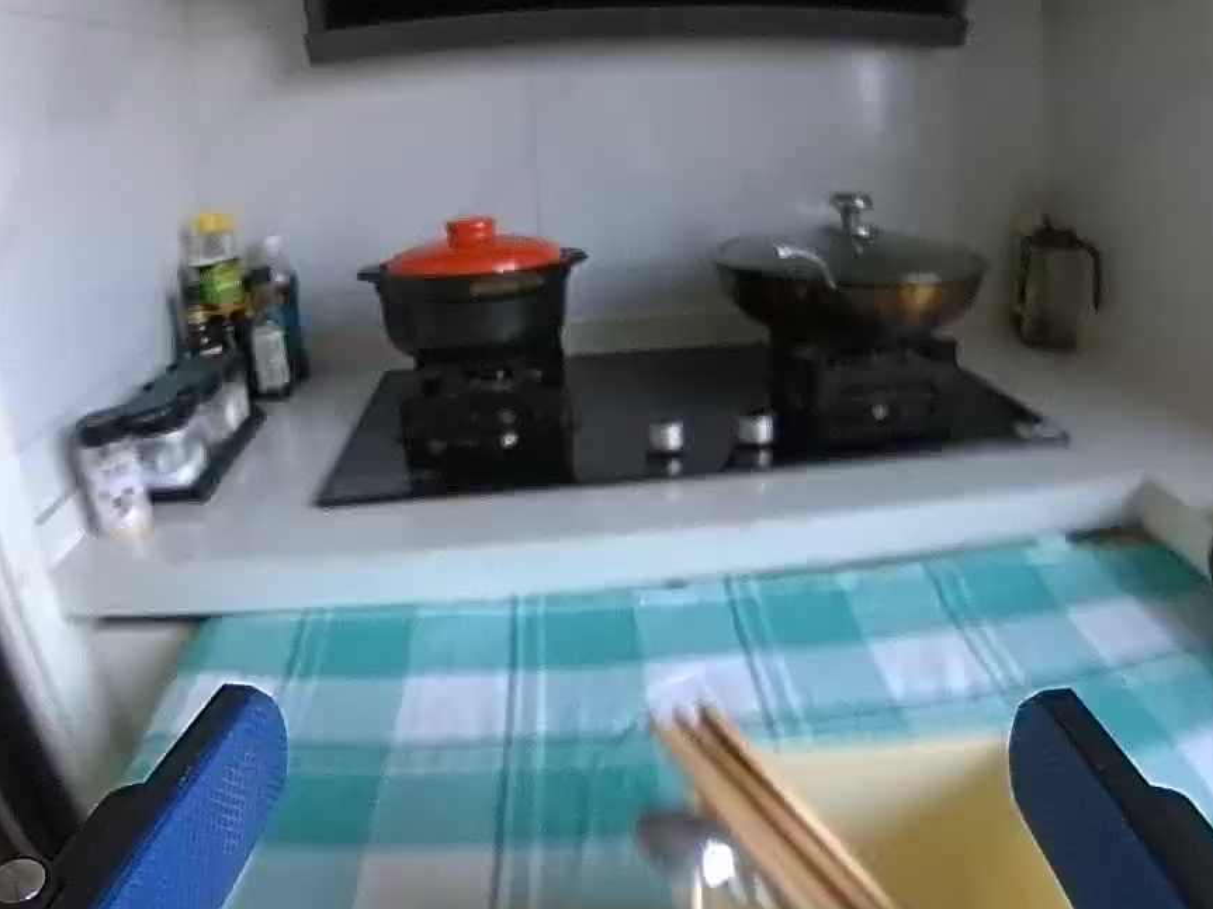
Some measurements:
Q: If the wok were dragged vertically to the bottom of the photo, would the bottom-right quarter contain it?
A: Yes.
Q: If the wok swapped spots with whatever lies at the centre of the frame, would the centre item head left or right?
A: Right.
